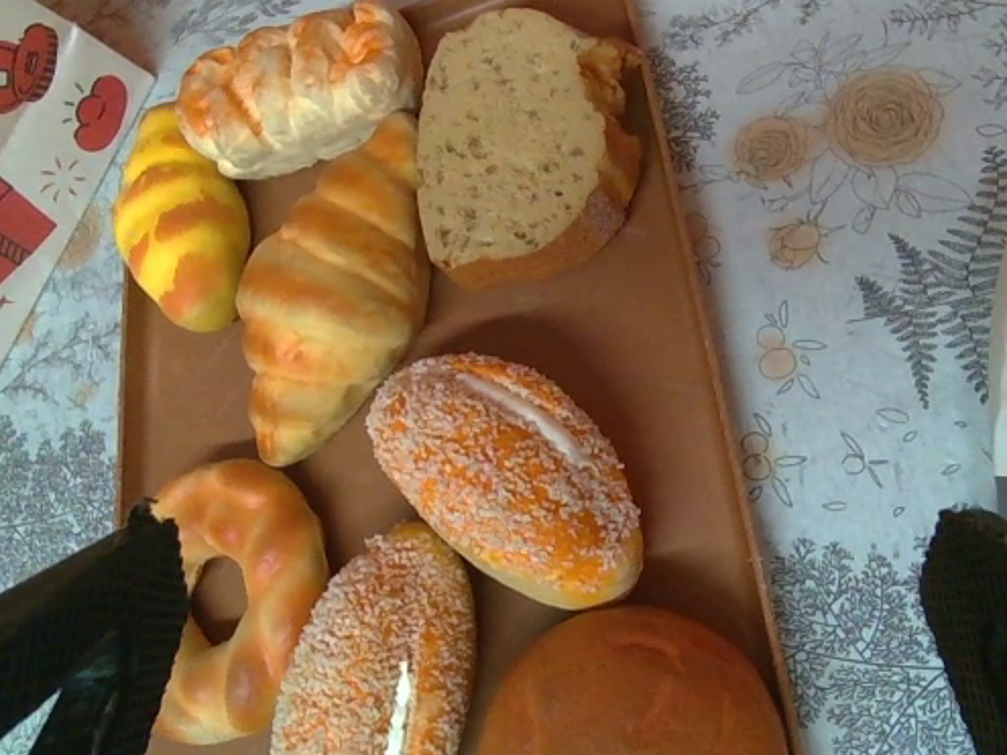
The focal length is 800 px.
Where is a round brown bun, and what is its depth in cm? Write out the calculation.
Pixel: (629, 692)
Edges: (497, 688), (765, 688)
Size in the image = 765 - 497 = 268 px
True size ≈ 8.0 cm
Depth = focal length · true size / size in the image = 800 · 8.0 / 268 = 23.9 cm
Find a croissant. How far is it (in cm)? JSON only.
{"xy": [334, 296], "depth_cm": 29.2}
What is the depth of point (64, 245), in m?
0.425
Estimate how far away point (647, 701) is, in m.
0.220
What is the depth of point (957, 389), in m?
0.256
